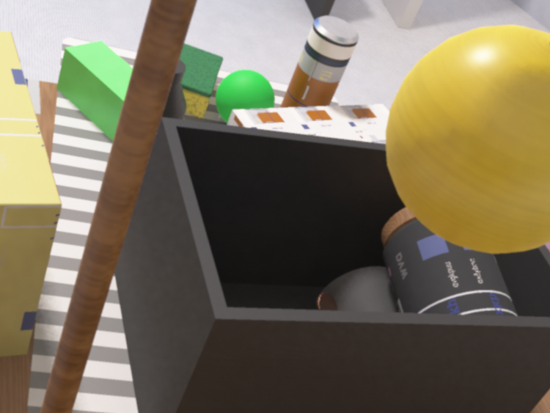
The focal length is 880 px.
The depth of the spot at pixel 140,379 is 66.1 cm.
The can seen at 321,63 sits 96.6 cm from the camera.
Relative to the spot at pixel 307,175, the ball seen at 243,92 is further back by 22.2 cm.
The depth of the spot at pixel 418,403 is 64.9 cm.
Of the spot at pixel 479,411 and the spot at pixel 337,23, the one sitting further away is the spot at pixel 337,23.
